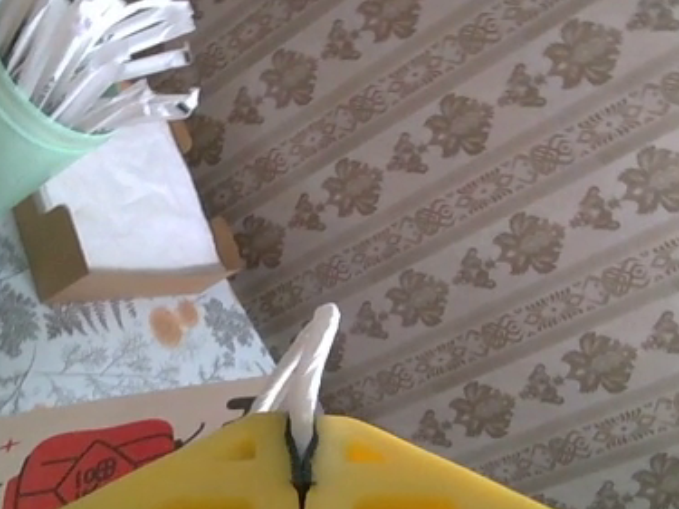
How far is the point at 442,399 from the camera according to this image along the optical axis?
814mm

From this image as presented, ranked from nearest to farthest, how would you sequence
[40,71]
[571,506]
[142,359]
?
[40,71] < [142,359] < [571,506]

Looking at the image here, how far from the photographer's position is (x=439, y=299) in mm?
786

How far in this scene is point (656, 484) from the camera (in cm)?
76.8

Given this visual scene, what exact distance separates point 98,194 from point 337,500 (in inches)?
22.25

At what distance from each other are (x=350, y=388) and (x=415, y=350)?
0.10 metres

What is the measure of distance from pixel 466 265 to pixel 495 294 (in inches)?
1.67

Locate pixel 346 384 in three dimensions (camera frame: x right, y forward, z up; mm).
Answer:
(7, 845, -151)

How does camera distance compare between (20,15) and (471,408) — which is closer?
(20,15)

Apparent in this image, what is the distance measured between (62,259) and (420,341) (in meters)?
0.42

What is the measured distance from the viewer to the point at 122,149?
2.137 ft

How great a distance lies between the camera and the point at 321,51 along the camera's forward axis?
2.478 feet

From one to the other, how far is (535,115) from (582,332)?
0.747 ft

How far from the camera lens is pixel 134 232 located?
0.61 meters

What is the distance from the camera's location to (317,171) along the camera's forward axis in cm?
79.1

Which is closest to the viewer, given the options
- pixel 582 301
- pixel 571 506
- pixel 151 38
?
pixel 151 38

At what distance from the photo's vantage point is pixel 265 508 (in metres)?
0.07

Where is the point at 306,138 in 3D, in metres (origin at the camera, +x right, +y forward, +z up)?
(-0.037, 0.785, 0.131)

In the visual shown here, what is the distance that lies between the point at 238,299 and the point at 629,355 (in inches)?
16.04

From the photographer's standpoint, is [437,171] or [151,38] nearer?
[151,38]

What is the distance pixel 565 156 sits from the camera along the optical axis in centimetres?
71.0

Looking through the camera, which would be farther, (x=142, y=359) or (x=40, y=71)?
(x=142, y=359)

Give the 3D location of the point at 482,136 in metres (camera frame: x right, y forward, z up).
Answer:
(0.146, 0.728, 0.121)
